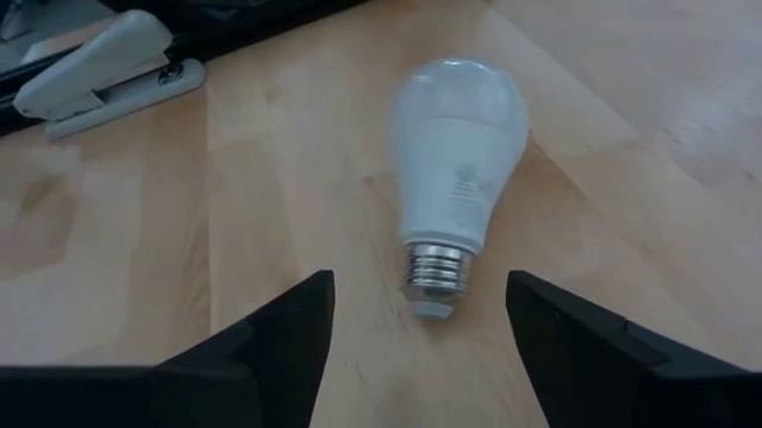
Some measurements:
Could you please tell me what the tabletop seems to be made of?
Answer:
The tabletop seems to be made of light-coloured wood.
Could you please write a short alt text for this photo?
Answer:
A white light bulb lies on a wooden table between two dark gripper fingers.
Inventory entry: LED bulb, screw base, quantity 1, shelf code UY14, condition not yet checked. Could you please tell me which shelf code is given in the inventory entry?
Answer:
The shelf code given is UY14.
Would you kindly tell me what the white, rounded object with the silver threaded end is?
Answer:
It is a light bulb with a screw base.
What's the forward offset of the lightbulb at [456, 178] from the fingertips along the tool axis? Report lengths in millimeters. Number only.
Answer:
43
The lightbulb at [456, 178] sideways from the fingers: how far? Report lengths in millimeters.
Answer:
right 16
